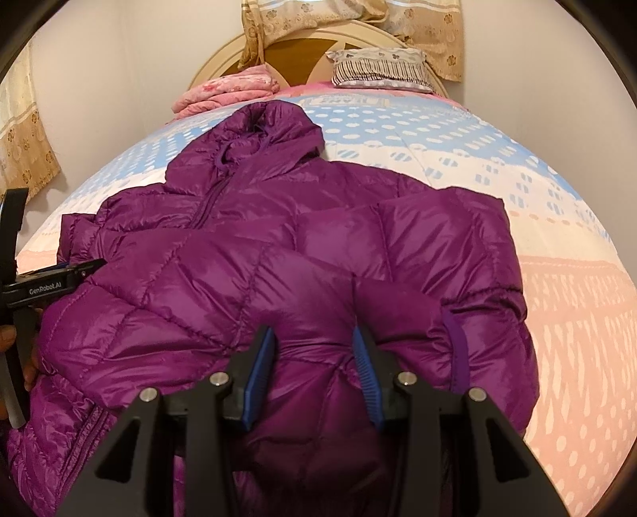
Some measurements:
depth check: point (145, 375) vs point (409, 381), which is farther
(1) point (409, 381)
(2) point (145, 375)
2

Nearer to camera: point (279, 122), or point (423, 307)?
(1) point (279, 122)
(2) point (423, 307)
2

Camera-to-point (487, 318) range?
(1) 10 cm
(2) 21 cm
1

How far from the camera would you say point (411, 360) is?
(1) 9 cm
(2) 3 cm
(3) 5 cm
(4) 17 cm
1

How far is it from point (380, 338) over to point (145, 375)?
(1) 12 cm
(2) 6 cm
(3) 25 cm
1

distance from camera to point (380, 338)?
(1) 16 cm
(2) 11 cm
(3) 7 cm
2

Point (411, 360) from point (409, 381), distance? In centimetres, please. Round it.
3 cm

